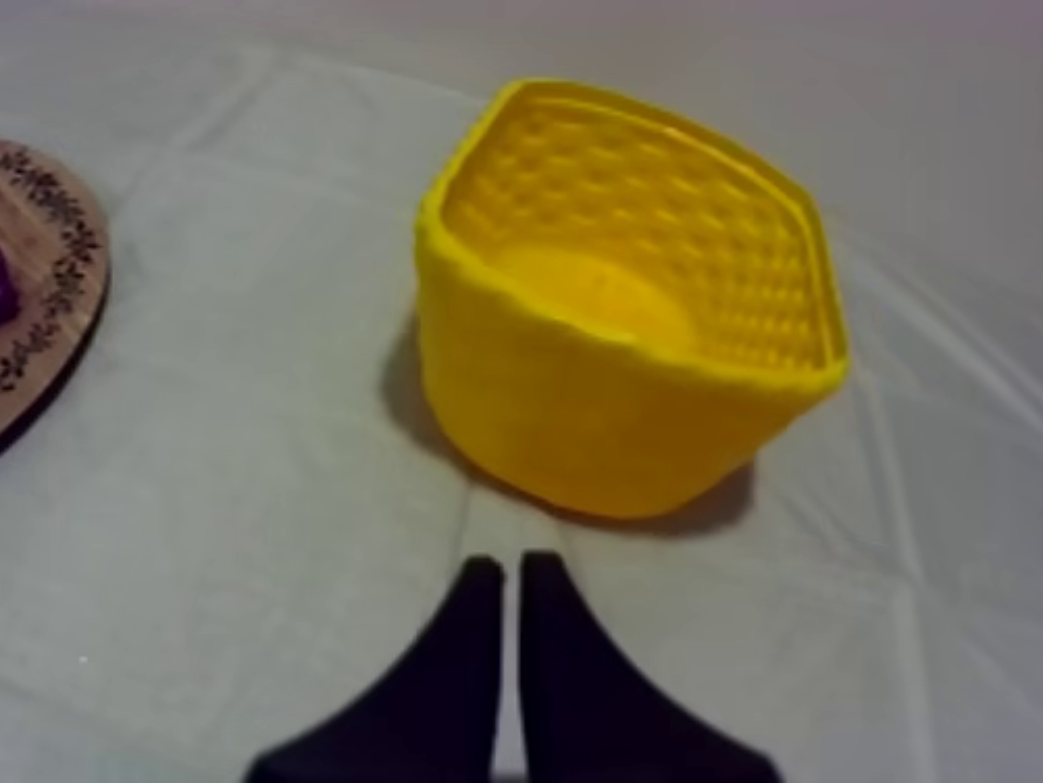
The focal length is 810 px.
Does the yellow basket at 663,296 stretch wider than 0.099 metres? Yes
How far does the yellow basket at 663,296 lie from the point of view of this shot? ~475 millimetres
